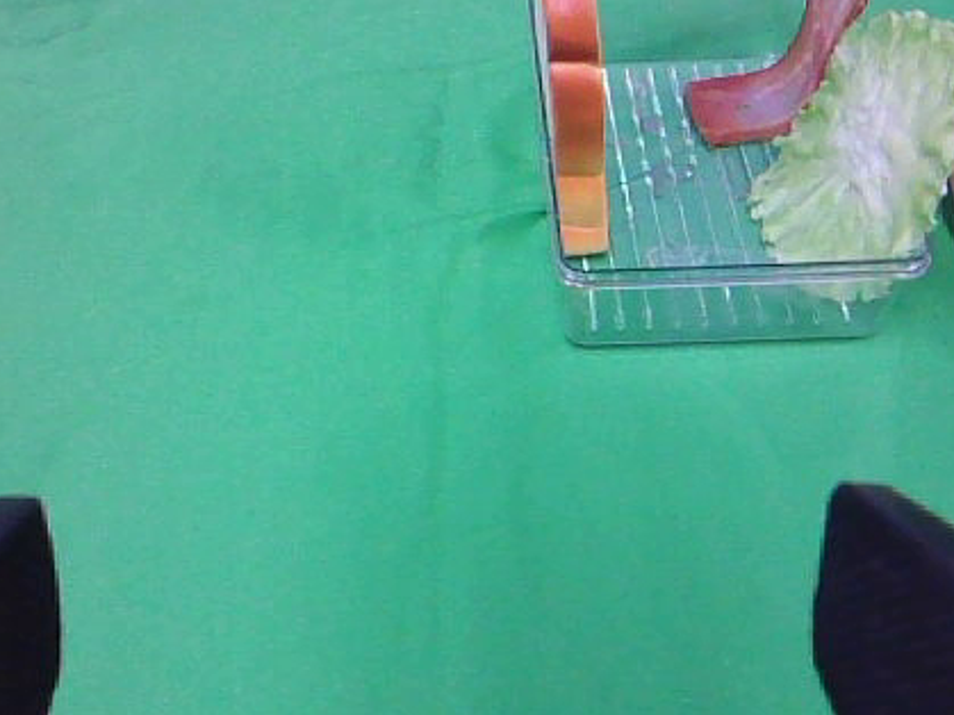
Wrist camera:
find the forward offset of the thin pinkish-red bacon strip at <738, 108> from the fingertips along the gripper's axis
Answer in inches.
Still 16.2 inches.
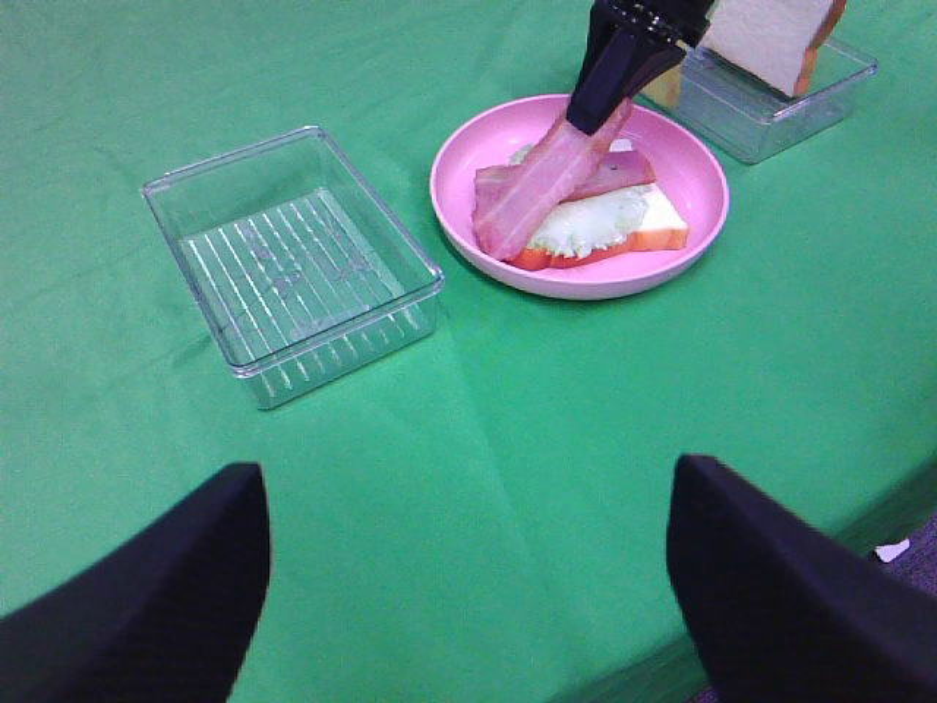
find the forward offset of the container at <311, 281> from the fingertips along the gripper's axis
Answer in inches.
Still 14.7 inches.
